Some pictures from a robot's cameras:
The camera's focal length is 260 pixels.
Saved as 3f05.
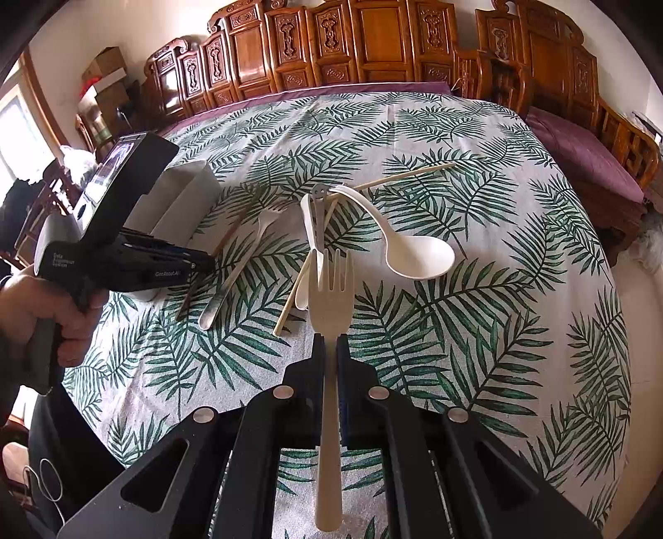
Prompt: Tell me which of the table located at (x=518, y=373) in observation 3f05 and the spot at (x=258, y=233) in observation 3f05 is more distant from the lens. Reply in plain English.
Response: The spot at (x=258, y=233) in observation 3f05 is further.

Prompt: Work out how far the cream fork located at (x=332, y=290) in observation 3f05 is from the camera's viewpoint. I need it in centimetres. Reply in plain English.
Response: I'd say 14.4 centimeters.

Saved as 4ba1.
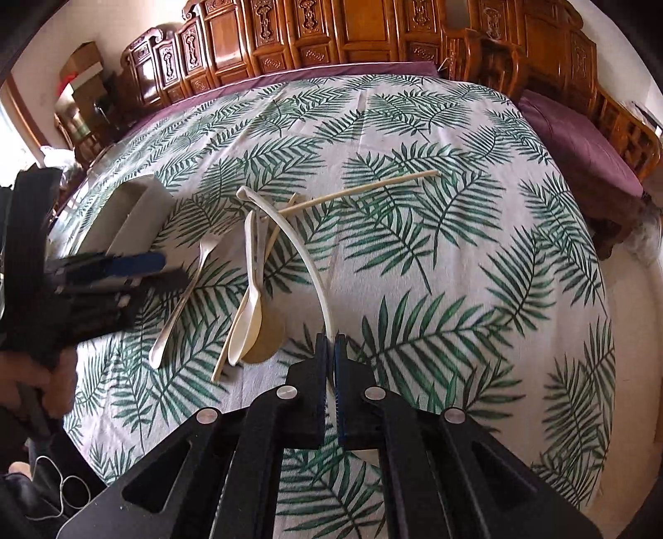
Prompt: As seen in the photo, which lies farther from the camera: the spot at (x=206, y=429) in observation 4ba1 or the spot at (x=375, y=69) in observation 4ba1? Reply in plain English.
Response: the spot at (x=375, y=69) in observation 4ba1

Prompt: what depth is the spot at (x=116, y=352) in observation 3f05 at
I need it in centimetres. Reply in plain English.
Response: Looks like 21.7 centimeters.

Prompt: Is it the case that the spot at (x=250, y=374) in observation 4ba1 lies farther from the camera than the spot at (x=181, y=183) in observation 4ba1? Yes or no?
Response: No

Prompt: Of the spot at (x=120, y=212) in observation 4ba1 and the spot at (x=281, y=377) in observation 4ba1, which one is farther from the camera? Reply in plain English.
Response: That would be the spot at (x=120, y=212) in observation 4ba1.

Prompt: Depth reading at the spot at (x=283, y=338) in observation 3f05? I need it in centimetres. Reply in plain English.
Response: Its depth is about 19.8 centimeters.

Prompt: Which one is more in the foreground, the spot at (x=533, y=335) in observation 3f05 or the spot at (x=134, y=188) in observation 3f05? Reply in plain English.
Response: Closer: the spot at (x=134, y=188) in observation 3f05

